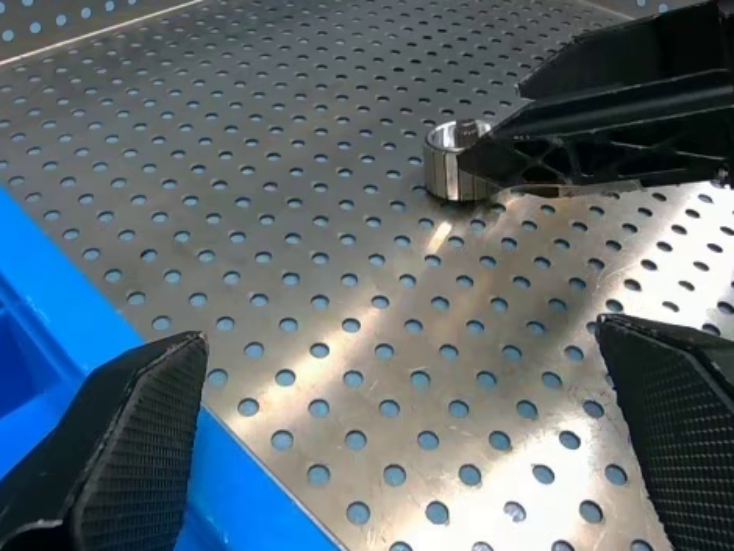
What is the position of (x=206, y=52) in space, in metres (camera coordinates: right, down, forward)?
(-0.087, -0.122, 0.329)

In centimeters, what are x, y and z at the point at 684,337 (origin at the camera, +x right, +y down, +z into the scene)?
(4.4, 0.9, 8.6)

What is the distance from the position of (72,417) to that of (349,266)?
0.163 m

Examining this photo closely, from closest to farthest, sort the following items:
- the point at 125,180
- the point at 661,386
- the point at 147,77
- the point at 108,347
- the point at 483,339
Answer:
1. the point at 661,386
2. the point at 108,347
3. the point at 483,339
4. the point at 125,180
5. the point at 147,77

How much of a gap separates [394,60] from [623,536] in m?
0.259

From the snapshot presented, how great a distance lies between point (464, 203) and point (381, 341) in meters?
0.084

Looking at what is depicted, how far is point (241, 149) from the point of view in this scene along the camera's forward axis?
275 millimetres

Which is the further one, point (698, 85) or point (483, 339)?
point (483, 339)

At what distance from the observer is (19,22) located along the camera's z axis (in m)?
0.312

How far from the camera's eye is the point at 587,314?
0.742 feet

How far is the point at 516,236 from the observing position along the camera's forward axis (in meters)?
0.253

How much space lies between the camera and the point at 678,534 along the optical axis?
85 mm

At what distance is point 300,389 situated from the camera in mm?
194

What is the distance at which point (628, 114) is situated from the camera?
0.523 ft

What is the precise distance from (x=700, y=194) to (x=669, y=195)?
16 mm

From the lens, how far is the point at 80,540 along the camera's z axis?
6.0cm

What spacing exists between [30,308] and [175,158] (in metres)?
0.152

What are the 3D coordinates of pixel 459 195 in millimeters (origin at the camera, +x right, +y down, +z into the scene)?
(39, -33, 258)

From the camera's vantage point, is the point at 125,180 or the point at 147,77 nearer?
the point at 125,180

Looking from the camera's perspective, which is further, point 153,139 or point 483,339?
point 153,139

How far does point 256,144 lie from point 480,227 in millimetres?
107

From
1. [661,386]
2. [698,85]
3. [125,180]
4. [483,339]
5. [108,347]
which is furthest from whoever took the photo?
[125,180]

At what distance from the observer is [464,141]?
27.3cm
